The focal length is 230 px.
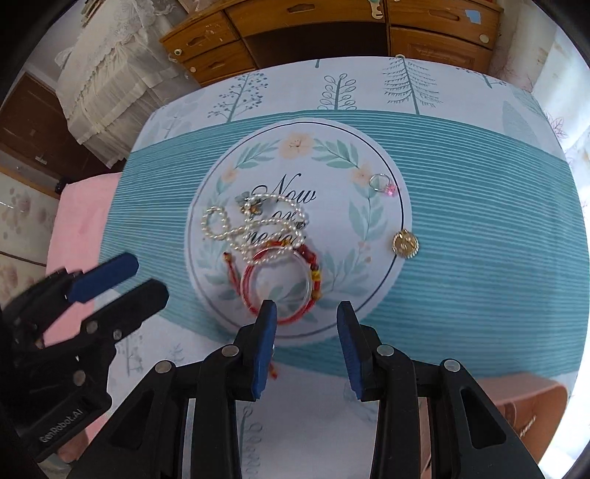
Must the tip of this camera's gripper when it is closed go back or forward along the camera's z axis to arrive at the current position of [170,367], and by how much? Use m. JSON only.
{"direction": "back", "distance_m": 0.064}

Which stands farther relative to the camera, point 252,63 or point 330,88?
point 252,63

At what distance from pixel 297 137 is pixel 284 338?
0.173m

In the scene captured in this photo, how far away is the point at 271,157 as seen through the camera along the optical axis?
0.636 ft

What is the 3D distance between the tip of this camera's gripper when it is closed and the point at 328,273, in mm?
40

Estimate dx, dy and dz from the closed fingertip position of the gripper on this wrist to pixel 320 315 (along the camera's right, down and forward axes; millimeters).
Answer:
(10, 7, 25)

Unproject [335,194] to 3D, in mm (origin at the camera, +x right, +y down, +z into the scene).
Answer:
(24, -46, 169)

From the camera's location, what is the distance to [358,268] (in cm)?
15.4

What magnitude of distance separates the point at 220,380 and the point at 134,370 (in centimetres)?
25.6

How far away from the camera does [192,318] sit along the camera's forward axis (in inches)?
7.20

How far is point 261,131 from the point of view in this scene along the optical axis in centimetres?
20.5

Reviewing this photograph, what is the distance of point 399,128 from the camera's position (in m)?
0.166

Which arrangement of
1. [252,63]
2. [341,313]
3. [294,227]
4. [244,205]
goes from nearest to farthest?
[341,313]
[294,227]
[244,205]
[252,63]

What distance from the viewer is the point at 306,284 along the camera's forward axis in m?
0.161

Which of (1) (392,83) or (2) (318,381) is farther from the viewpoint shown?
(1) (392,83)

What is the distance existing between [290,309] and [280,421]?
0.314 ft

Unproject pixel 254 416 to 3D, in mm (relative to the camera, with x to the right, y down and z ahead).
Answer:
(-42, 137, 150)

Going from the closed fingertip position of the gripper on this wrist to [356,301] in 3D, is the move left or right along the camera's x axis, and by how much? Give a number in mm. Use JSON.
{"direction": "right", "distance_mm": 34}

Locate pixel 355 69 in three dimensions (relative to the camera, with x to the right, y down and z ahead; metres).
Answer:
(0.060, -0.217, 0.196)

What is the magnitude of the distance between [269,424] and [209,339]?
9.0 centimetres

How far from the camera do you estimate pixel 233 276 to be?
176mm

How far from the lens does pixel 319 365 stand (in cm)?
14.7

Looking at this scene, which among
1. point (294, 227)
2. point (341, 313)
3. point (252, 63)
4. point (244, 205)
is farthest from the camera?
point (252, 63)

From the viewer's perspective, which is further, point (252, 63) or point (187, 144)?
point (252, 63)

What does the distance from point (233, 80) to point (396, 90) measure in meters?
0.233

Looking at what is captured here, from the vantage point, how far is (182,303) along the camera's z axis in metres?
0.189

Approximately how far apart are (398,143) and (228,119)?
194 mm
